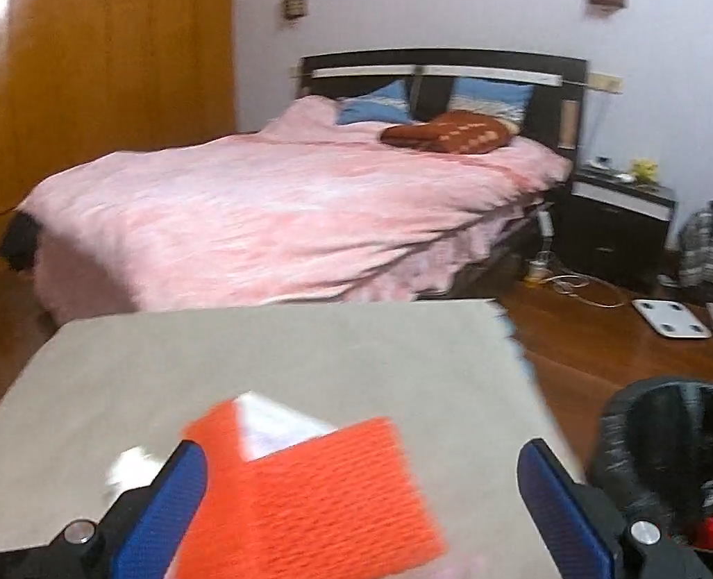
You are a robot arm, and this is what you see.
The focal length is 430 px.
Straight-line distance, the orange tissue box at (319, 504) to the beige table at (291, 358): 0.2 m.
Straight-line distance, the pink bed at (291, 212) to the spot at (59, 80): 2.7 m.
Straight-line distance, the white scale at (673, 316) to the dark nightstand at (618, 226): 0.5 m.
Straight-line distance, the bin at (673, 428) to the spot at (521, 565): 0.3 m.
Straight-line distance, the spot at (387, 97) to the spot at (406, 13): 0.6 m.
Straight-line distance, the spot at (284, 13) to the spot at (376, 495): 3.4 m.
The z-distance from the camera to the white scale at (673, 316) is 1.4 m.
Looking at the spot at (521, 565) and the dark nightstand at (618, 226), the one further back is the dark nightstand at (618, 226).
